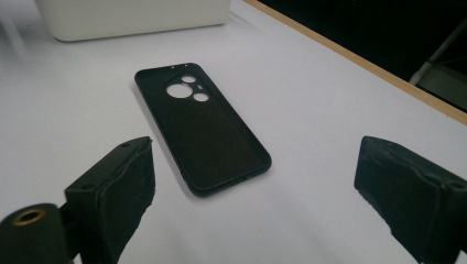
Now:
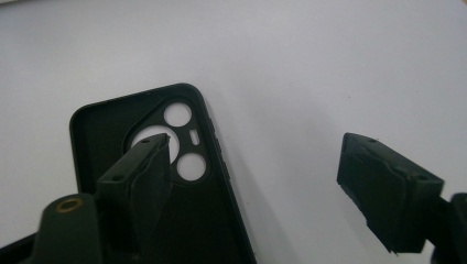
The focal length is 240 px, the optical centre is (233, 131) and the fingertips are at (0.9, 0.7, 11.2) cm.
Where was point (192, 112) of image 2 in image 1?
[197, 78]
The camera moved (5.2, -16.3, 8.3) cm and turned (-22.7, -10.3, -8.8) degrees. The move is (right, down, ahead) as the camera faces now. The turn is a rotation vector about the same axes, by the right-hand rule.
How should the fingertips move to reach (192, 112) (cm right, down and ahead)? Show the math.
In image 1: (197, 78)
Lens distortion: small
Without the rotation = (197, 78) rotated by (22.7, 10.3, 8.8) degrees = (257, -39)
Disparity in y = -39 - 112 = -151 px
Pixels from centre = -39 - 131 = -170 px
Depth = (focal length · move down - pixels from centre · move ahead) / disparity = (240 · (-16.3) - (-170) · 8.3) / (-151) = (-3912 - (-1411)) / (-151) = -2501 / (-151) = 16.6 cm
Right of the camera = (x - centre x) · depth / focal length = (192 - 233) · 16.6 / 240 = -2.8 cm
Down from the camera = (y - centre y) · depth / focal length = (112 - 131) · 16.6 / 240 = -1.3 cm
Offset = (right, down, depth) - fingertips = (-2.8, -1.3, 16.6) - (0.9, 0.7, 11.2) = (-3.7, -2.0, 5.4) cm
Would closing now pinch that exact spot? no
